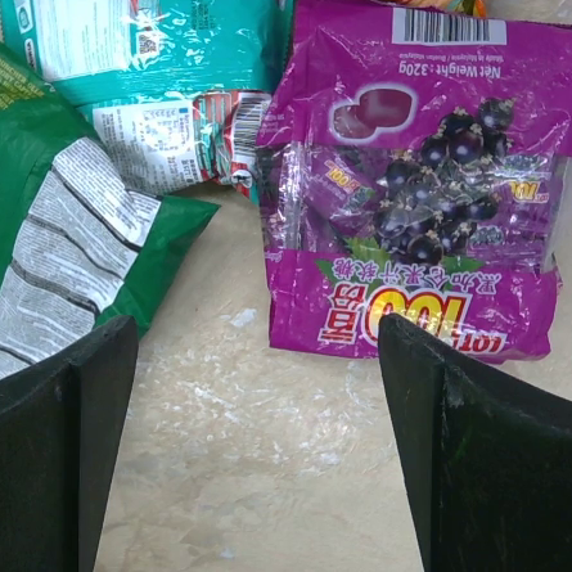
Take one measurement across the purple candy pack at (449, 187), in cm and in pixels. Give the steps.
Actual span ≈ 13.5 cm
Endpoints: (260, 153), (562, 208)
Span in the image = sqrt((562 - 260)^2 + (208 - 153)^2) = 307 px
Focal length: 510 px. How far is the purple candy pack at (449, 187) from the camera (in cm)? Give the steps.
Distance = focal length * actual span / span in the image = 510 * 13.5 / 307 = 22.4 cm
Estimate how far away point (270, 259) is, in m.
0.237
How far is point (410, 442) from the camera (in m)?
0.119
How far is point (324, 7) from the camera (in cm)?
22.6
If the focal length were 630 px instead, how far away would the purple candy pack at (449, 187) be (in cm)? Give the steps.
Distance = focal length * actual span / span in the image = 630 * 13.5 / 307 = 27.7 cm
